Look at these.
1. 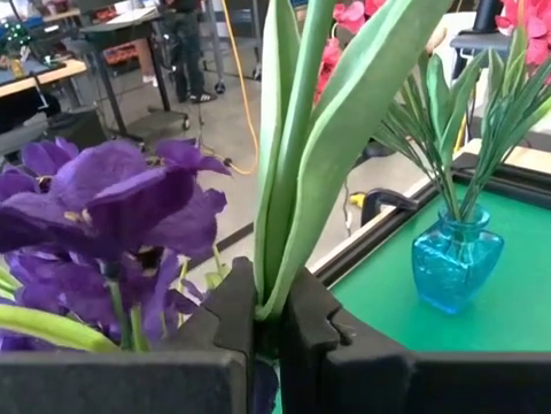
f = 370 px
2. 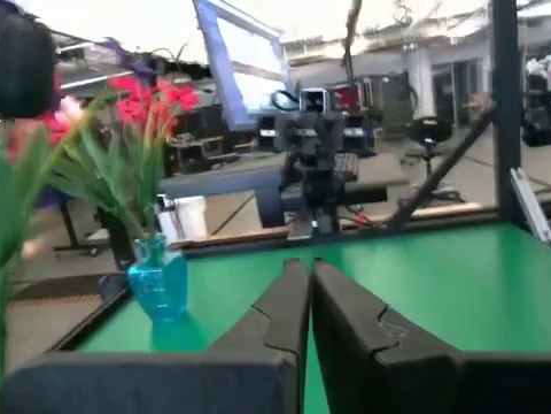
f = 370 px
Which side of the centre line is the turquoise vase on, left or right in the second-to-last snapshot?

right

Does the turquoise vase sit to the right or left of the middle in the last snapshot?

left

